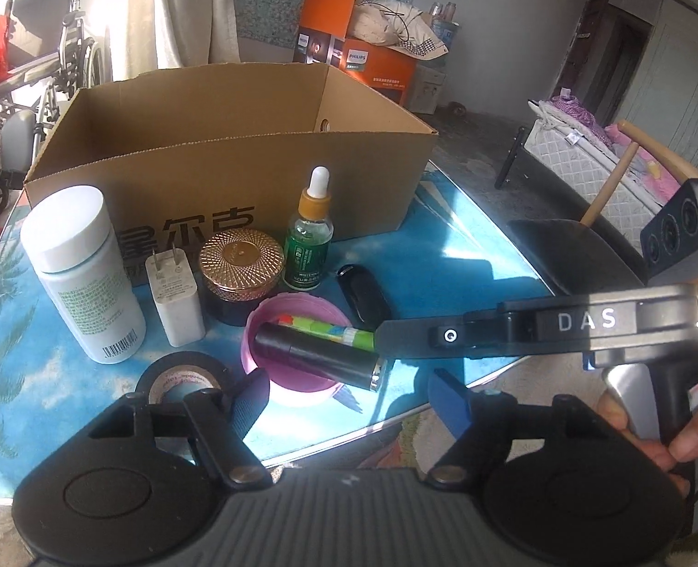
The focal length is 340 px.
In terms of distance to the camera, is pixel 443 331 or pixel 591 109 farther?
pixel 591 109

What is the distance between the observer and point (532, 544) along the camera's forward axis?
1.43 inches

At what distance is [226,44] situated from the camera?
1.136 meters

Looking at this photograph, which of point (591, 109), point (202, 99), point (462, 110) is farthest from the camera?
point (591, 109)

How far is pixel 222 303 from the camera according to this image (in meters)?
0.224

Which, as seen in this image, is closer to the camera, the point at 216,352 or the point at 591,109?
the point at 216,352

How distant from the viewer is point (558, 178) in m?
1.347

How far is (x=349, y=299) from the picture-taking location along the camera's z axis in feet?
0.890

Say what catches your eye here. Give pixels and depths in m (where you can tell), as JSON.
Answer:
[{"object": "gold-lidded jar", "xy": [241, 266], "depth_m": 0.220}, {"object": "black tape roll", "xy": [181, 376], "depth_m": 0.194}, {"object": "green dropper bottle", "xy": [309, 247], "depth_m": 0.243}, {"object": "black key fob", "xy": [362, 298], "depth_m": 0.269}, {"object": "wheelchair", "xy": [18, 140]}, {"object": "open cardboard box", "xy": [236, 165], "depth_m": 0.211}]

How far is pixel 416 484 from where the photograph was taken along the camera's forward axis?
5.6 cm

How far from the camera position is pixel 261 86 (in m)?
0.373

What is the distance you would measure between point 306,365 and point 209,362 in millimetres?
63

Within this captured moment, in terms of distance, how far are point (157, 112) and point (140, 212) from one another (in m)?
0.221

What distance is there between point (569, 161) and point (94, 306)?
66.28 inches

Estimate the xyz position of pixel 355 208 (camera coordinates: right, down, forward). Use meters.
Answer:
(0.006, -0.067, 0.304)

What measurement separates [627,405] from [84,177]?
32.1cm

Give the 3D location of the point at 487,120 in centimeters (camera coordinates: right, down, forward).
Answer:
(125.1, -148.9, 268.6)

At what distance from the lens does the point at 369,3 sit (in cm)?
119.3
